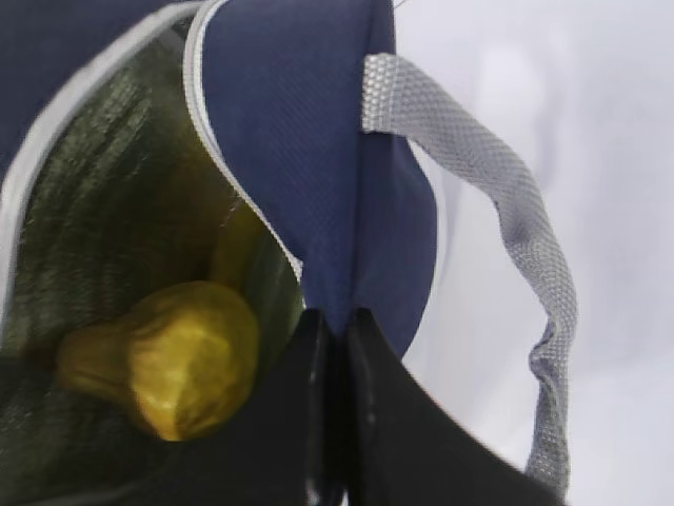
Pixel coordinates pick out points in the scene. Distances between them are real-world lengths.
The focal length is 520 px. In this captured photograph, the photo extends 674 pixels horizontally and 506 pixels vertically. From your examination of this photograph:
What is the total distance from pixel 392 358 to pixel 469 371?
0.854 ft

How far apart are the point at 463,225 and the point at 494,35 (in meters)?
0.139

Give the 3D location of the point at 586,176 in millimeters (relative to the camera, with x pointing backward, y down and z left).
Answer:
(-340, -37, -161)

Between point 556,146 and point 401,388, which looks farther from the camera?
point 556,146

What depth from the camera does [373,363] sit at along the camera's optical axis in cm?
9.1

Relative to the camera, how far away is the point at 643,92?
342mm

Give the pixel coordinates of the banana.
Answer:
(235, 248)

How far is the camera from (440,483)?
0.193ft

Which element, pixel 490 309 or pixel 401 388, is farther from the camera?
pixel 490 309

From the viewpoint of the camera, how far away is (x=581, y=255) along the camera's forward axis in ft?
1.090

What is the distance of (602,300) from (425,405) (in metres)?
0.290

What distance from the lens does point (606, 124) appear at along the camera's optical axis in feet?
1.126

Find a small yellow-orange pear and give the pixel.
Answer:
(170, 358)

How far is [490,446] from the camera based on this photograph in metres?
0.325

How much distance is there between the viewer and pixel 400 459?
6.5 cm

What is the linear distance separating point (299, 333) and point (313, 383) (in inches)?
0.72

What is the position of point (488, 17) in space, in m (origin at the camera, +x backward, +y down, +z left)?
(-0.372, -0.155, -0.106)

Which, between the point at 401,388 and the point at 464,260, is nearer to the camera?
the point at 401,388

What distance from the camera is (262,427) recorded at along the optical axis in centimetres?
7.3
